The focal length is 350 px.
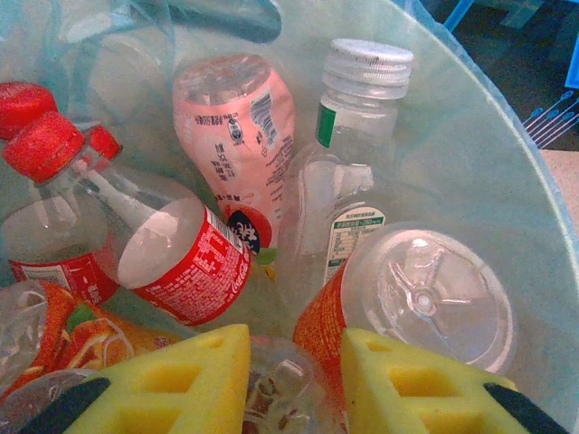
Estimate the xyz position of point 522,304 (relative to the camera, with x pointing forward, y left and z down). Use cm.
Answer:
(13.3, -8.9, 3.3)

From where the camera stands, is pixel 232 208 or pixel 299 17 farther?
pixel 232 208

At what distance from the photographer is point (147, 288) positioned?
171 mm

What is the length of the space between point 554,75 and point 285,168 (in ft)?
1.671

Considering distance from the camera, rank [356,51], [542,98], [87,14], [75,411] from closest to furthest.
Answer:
[75,411] → [356,51] → [87,14] → [542,98]

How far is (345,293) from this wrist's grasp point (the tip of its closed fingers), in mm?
26

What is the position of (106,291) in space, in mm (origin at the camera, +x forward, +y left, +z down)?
(210, 110, 45)

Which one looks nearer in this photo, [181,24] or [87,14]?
[87,14]

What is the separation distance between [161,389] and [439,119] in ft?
0.518

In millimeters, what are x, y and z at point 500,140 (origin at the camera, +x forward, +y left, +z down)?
(146, -89, -32)

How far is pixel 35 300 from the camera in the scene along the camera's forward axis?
0.161 m

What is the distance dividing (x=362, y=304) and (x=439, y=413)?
0.169 ft

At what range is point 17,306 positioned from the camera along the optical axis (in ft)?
0.517

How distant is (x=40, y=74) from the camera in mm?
184

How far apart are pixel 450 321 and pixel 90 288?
0.627 ft

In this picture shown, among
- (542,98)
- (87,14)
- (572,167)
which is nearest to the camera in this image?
(87,14)

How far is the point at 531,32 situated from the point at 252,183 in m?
0.438

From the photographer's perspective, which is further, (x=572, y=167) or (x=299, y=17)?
(x=572, y=167)

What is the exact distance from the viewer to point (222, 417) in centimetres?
6.4

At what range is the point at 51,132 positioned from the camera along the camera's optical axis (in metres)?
0.145

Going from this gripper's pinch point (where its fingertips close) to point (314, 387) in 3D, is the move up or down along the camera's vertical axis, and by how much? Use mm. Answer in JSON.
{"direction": "down", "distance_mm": 22}

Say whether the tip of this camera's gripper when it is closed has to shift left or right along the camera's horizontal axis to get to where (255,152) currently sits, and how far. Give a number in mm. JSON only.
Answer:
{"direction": "left", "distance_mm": 20}

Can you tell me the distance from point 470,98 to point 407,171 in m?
0.046

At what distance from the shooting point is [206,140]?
18.5cm

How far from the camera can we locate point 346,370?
8.5 centimetres

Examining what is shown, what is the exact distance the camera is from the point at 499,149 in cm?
14.7

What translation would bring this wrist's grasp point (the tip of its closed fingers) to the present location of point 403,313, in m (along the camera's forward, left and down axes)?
(0.014, -0.034, -0.005)
